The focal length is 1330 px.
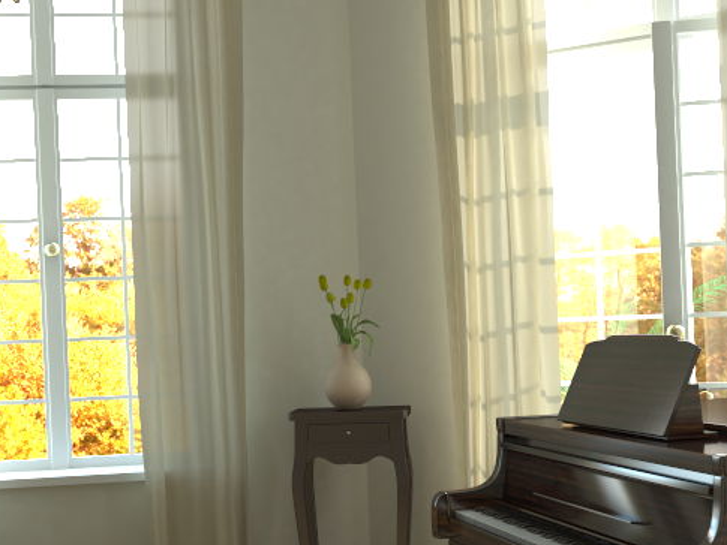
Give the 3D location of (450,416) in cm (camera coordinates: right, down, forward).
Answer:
(39, 66, 611)

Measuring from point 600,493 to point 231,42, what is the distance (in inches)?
119

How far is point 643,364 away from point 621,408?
0.47 ft

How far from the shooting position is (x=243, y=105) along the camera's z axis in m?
6.25

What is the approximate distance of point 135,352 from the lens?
6377mm

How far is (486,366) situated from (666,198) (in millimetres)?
1011

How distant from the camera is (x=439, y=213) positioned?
20.2 ft

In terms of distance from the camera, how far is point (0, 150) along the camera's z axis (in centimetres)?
626

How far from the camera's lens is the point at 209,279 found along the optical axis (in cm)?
596

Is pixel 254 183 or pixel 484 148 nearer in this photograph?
pixel 484 148

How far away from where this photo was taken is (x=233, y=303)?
6071mm

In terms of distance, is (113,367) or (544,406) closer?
(544,406)

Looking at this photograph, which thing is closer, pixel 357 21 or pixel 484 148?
pixel 484 148

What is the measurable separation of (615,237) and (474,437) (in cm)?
110

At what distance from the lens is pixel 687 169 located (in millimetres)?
5653

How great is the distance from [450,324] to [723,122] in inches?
55.1

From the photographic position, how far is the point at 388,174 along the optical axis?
6283mm

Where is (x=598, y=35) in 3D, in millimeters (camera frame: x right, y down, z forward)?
(1034, -1051, 6105)

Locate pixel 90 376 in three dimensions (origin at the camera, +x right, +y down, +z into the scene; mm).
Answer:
(-1316, 502, 6318)

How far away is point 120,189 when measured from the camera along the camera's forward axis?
21.0 feet

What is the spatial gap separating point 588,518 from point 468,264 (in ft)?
6.72
